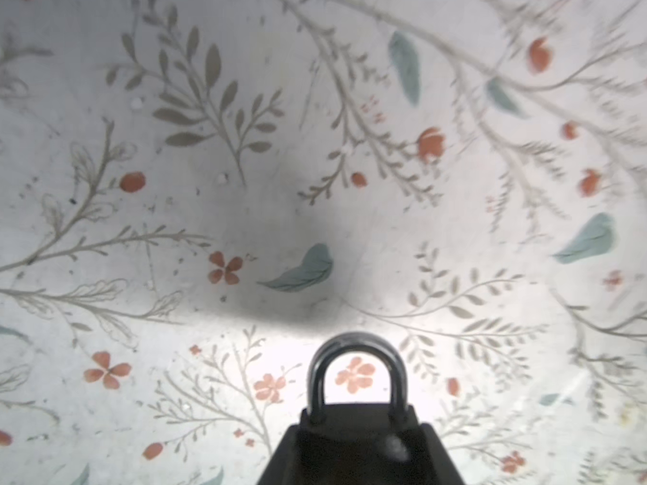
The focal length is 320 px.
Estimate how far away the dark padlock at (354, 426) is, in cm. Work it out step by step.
Real span ~ 3.2 cm
Opposite edges: (299, 429), (418, 424)
Span in pixels = sqrt((418 - 299)**2 + (429 - 424)**2) = 119 px
Distance from the camera = focal length * real span / span in pixels = 320 * 3.2 / 119 = 8.6 cm
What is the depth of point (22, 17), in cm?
9.0
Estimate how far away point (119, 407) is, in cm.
12.1
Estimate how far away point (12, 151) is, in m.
0.097
